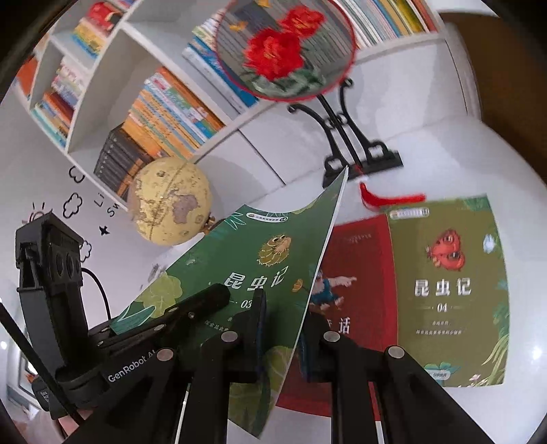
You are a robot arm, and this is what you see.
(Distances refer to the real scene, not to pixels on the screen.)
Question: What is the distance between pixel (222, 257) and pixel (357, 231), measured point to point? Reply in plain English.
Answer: approx 15.7 centimeters

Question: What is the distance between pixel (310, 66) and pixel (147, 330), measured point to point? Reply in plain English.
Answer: approx 34.2 centimeters

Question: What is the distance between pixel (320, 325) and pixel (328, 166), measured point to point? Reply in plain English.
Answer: approx 33.1 centimeters

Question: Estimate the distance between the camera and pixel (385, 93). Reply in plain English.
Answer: Roughly 28.1 centimeters.

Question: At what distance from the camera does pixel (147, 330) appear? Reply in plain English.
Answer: I'd estimate 9.6 centimeters.

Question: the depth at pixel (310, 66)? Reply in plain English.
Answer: Pixel (310, 66) sits about 21.6 centimeters away.

